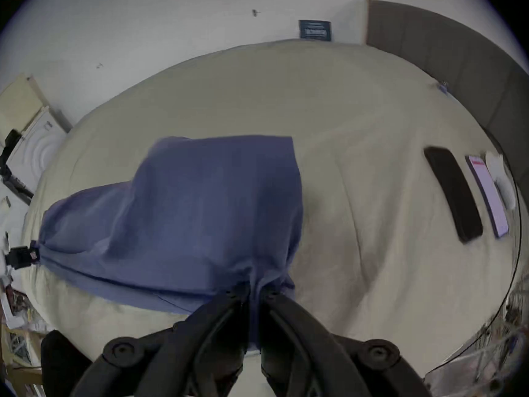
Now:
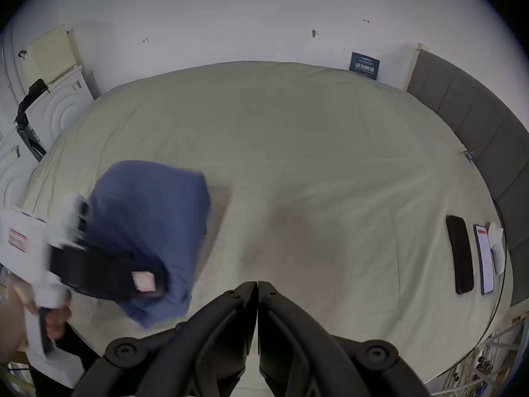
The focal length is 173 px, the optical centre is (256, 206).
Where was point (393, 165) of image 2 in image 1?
[338, 106]
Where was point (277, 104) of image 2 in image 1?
[210, 86]
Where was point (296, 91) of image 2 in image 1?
[233, 69]
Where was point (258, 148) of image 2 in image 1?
[184, 131]
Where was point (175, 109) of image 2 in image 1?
[125, 121]
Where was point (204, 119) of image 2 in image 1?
[145, 122]
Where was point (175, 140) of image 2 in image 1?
[121, 148]
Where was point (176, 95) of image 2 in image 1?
[128, 109]
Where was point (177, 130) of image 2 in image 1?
[124, 139]
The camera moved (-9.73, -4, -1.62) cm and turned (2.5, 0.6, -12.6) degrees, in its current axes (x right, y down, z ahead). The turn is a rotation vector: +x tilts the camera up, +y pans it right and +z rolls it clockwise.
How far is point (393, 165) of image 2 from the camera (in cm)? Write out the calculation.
Same point in image 1: (338, 106)
Lens distortion: too large to triangulate
Depth by eye ≈ 25.3 cm
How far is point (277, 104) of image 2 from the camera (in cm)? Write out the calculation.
Same point in image 1: (210, 86)
Lens distortion: too large to triangulate
Depth by eye ≈ 36.2 cm
